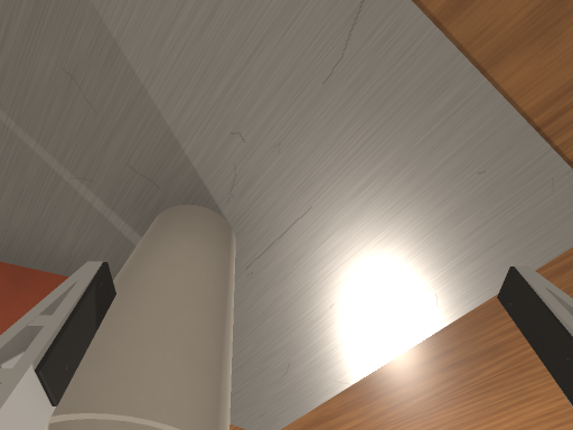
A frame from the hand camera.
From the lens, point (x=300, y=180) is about 7 inches away.
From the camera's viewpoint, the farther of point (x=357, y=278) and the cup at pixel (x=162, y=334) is point (x=357, y=278).
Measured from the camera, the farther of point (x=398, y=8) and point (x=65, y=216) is point (x=65, y=216).
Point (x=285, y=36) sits 6 inches from the camera.
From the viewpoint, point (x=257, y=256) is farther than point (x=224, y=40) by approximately 3 inches.
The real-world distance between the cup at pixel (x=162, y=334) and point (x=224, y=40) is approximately 4 inches.
